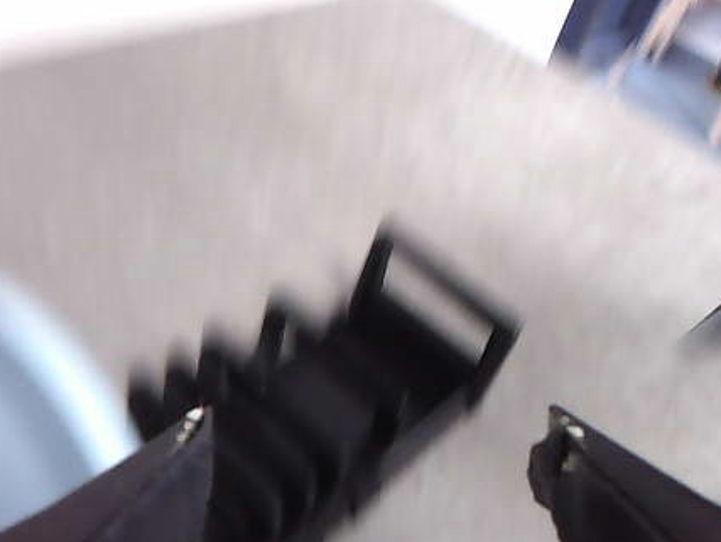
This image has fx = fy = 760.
Between the surface at [215, 465] and the surface at [321, 37], the object deeper in the scene is the surface at [321, 37].
Checking the rack near [333, 441] against the surface at [569, 90], the farther from the camera turns out to be the surface at [569, 90].
From the viewpoint of this photo, the surface at [482, 73] is 0.930 m away.
From the lens, the surface at [269, 41] is about 0.846 m away.
